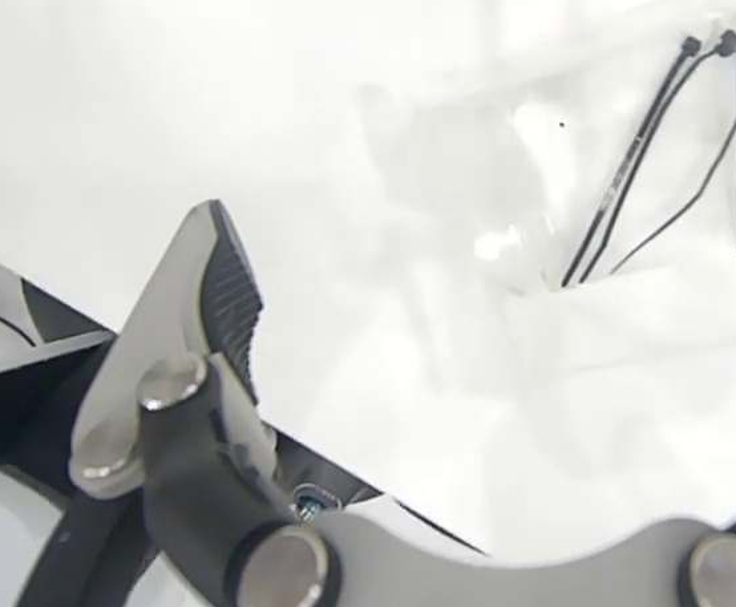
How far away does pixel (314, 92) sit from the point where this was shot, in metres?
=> 0.199 m.
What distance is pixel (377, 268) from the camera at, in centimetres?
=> 23.3 cm.
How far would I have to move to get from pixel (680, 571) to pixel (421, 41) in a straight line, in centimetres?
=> 15.8 cm.
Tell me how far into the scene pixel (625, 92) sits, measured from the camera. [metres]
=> 0.159 m.
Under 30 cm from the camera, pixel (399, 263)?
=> Yep.
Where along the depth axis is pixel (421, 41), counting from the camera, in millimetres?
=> 174 mm.
